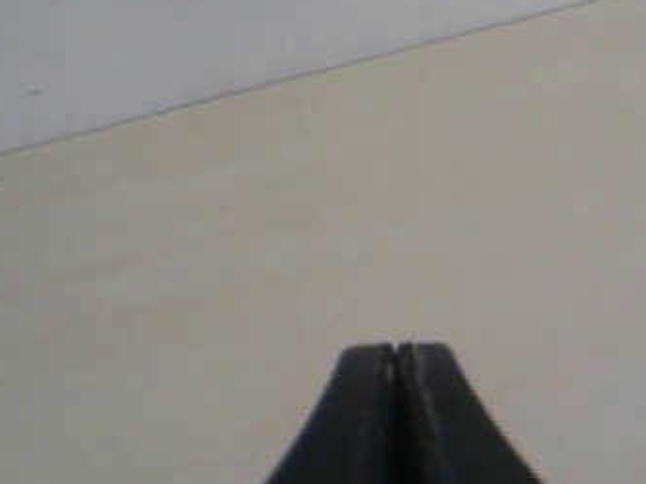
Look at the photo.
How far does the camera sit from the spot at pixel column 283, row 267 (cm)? 43.2
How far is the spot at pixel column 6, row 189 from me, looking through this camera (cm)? 51.3
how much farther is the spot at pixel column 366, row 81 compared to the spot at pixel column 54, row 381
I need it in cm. 7.5
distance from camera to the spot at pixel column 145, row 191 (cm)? 48.7
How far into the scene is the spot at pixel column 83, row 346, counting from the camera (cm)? 43.3
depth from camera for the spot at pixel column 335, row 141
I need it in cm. 47.7
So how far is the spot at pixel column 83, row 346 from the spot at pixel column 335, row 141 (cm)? 15.4
